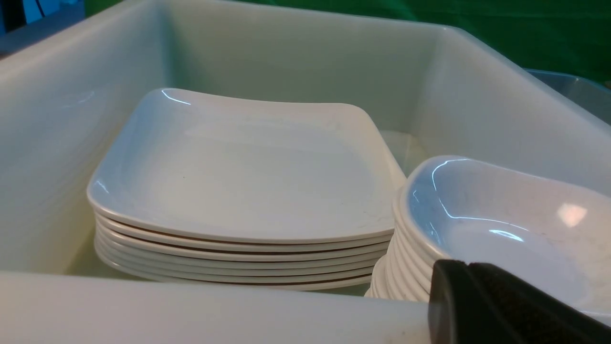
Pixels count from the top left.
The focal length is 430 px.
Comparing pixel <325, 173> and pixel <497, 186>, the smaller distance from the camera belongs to pixel <497, 186>.
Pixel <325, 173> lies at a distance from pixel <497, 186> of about 14.7cm.
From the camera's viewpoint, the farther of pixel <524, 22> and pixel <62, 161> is pixel <524, 22>.
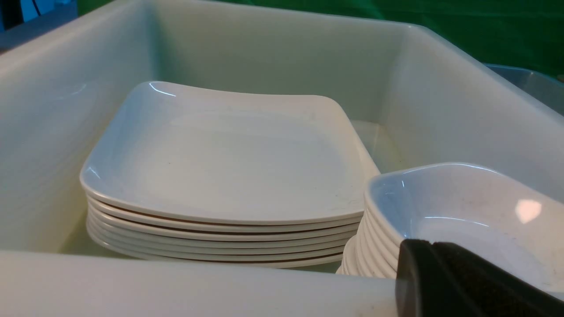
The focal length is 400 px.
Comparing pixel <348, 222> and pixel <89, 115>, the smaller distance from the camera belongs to pixel <348, 222>.
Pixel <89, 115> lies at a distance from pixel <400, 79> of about 37.0cm.
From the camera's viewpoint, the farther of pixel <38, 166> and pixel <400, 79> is pixel <400, 79>.
